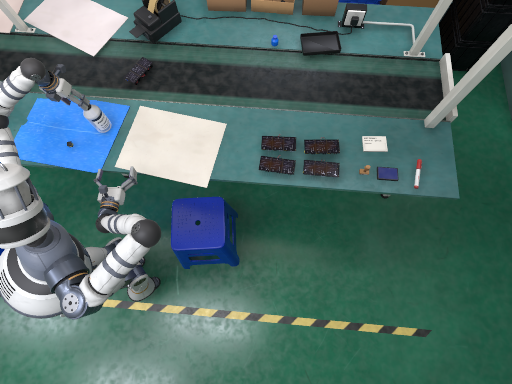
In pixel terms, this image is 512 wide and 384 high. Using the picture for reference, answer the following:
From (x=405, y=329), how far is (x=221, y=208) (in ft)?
4.244

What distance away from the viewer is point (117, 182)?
2.203 metres

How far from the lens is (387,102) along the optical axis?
1528 millimetres

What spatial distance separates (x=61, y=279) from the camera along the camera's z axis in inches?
38.62

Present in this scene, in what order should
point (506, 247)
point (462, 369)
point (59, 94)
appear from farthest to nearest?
1. point (506, 247)
2. point (462, 369)
3. point (59, 94)

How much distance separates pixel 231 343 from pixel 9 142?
58.14 inches

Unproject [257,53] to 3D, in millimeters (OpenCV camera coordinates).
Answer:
(8, -699, 1628)

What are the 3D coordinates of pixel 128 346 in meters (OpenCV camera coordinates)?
(-0.740, 0.897, 1.874)

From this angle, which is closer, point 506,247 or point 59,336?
point 59,336

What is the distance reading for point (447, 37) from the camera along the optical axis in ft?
7.781

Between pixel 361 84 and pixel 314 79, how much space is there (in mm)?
227

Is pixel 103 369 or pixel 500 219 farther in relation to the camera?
pixel 500 219

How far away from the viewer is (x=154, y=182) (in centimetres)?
220.0

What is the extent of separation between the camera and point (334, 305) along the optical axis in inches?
76.15

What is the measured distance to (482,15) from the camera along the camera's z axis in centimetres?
200.5

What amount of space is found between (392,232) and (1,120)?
2065mm

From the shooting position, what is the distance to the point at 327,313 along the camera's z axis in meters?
1.920

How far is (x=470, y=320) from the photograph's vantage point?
1.899 meters

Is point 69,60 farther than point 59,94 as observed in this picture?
Yes

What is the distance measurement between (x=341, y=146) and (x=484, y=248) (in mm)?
1334

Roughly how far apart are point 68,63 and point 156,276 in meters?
1.271

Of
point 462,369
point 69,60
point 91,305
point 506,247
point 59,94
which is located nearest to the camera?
point 91,305

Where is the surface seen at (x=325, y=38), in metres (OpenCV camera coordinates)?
(0.352, -0.778, 1.635)
